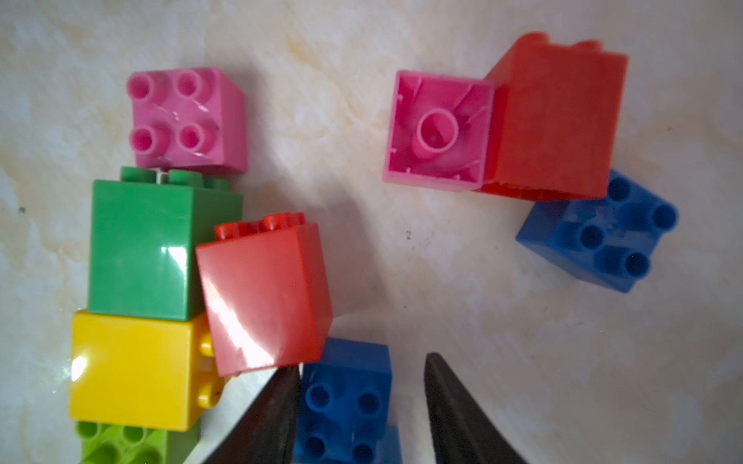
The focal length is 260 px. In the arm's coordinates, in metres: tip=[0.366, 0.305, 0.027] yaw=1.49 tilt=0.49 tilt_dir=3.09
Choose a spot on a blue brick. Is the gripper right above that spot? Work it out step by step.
Blue brick: at (348, 398)
Going straight down, the gripper lands at: (363, 371)
Error right in the picture ≈ -0.005 m
Error up in the picture ≈ -0.006 m
Picture right, in the arm's axes = (cos(yaw), sin(yaw)) = (cos(1.49), sin(1.49)) = (0.081, 0.997)
Picture up, in the arm's axes = (-sin(yaw), cos(yaw)) = (-0.997, 0.081)
Move = error right · picture right + error up · picture up = -0.005 · (0.081, 0.997) + (-0.006) · (-0.997, 0.081) = (0.006, -0.005) m
Goal = tip + move = (0.366, 0.305) + (0.006, -0.005) = (0.372, 0.300) m
Distance to move = √(0.006² + (-0.005)²) = 0.008 m
Lined up (within 0.02 m)? 0.008 < 0.02, so yes
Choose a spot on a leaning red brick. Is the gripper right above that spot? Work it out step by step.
Leaning red brick: at (263, 297)
Going straight down, the gripper lands at: (363, 371)
Error right in the picture ≈ -0.030 m
Error up in the picture ≈ 0.029 m
Picture right, in the arm's axes = (cos(yaw), sin(yaw)) = (cos(1.49), sin(1.49)) = (0.081, 0.997)
Picture up, in the arm's axes = (-sin(yaw), cos(yaw)) = (-0.997, 0.081)
Move = error right · picture right + error up · picture up = -0.030 · (0.081, 0.997) + 0.029 · (-0.997, 0.081) = (-0.031, -0.028) m
Goal = tip + move = (0.366, 0.305) + (-0.031, -0.028) = (0.335, 0.277) m
Distance to move = √((-0.031)² + (-0.028)²) = 0.042 m
Lined up (within 0.02 m)? 0.042 ≥ 0.02, so no
